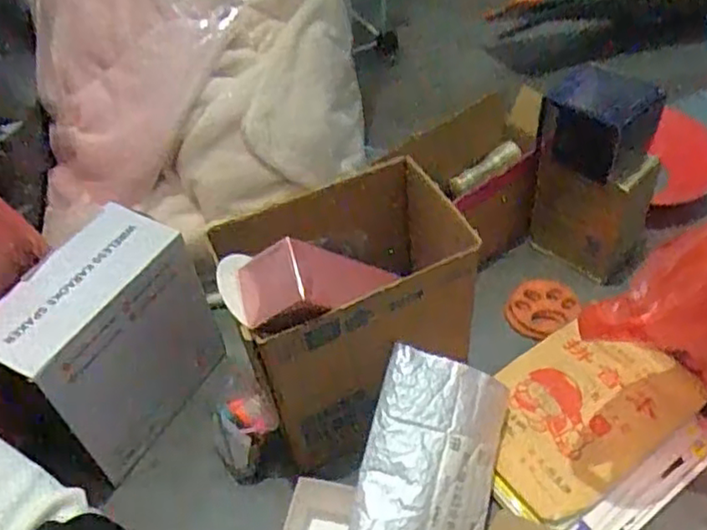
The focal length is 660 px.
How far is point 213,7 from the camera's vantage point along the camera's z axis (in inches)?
23.00

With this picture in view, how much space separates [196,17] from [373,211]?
241 mm

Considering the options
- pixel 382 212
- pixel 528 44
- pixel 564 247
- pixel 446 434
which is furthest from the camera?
pixel 528 44

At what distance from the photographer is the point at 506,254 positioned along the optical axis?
26.55 inches

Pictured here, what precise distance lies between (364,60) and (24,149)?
577mm

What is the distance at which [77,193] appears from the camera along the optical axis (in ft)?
2.054

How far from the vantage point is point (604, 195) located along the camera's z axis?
2.108 feet

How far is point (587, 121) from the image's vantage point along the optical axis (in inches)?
23.40

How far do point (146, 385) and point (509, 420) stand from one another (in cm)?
29.2

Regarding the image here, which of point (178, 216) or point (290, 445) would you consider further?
point (178, 216)

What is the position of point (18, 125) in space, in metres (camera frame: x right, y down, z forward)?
(-0.302, -0.126, 0.618)

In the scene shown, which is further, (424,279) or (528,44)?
(528,44)

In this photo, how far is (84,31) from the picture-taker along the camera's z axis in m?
0.594

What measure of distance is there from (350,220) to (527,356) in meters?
0.202

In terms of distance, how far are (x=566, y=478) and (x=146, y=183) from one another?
0.446 m

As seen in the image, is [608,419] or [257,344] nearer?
[257,344]

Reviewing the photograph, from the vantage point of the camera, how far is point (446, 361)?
0.481 m

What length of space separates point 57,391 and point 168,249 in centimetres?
13.0

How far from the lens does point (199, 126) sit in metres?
0.600

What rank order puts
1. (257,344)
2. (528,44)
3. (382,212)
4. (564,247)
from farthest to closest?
(528,44) > (564,247) > (382,212) > (257,344)

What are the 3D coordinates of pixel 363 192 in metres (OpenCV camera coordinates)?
(0.008, -0.055, 0.500)

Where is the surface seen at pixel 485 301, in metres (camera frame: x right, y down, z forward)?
(0.140, 0.039, 0.691)

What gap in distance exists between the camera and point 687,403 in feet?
1.725
